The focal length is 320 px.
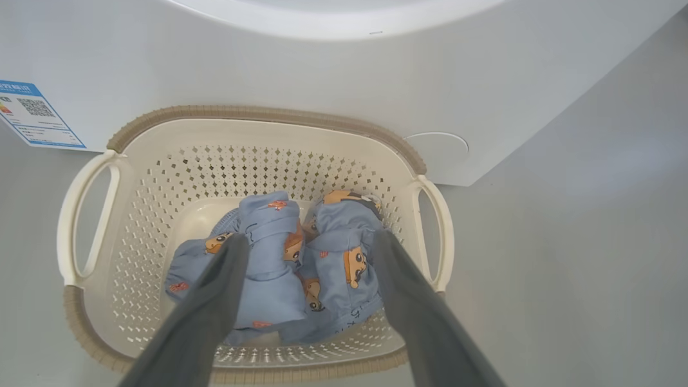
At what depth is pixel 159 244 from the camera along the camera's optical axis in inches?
12.69

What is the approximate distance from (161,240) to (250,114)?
164 mm

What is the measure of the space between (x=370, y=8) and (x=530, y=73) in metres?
0.152

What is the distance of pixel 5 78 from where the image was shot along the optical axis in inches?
9.66

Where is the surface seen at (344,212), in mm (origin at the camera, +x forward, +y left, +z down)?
(325, 1, 20)

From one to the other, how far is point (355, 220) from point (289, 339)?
0.451 feet

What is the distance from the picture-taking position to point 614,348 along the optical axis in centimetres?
44.4

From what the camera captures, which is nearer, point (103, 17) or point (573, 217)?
point (103, 17)

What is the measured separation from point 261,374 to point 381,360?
0.085 meters

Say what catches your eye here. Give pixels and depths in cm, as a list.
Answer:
- clothes (274,270): 26.2 cm
- blue label (24,112): 28.3 cm

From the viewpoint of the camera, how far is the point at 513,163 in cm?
56.0

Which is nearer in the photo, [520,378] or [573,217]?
[520,378]

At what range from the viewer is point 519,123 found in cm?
34.7

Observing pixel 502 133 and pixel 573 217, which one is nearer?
pixel 502 133

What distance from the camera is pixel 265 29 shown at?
23.6cm

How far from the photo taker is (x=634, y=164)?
64.9cm

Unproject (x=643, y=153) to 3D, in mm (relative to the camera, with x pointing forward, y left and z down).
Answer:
(676, -608, -81)

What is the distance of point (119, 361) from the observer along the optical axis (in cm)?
18.9
